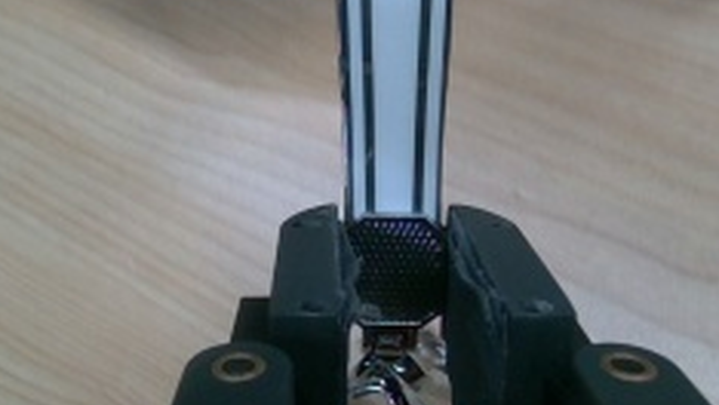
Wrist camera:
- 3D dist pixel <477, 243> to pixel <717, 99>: 13.1 cm.
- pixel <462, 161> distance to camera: 18.9 cm.
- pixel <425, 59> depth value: 8.7 cm.
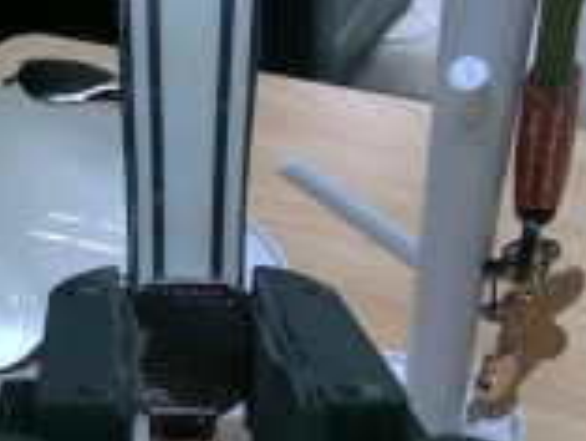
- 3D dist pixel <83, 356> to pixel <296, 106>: 42.9 cm.
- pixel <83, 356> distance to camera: 7.9 cm.
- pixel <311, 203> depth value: 41.5 cm.
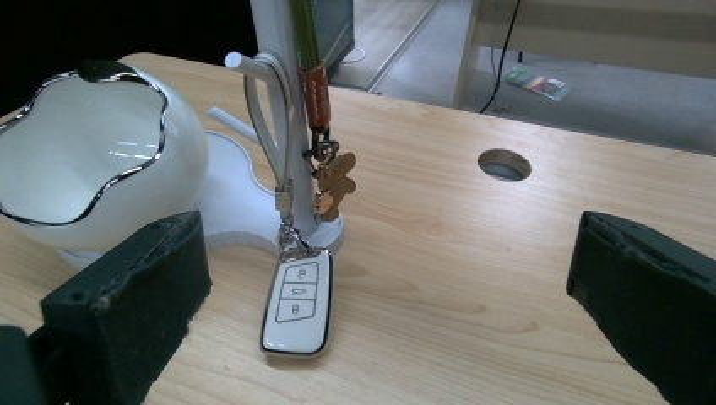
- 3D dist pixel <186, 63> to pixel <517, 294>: 51.5 cm.
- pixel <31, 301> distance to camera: 25.2 cm.
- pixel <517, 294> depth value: 25.2 cm.
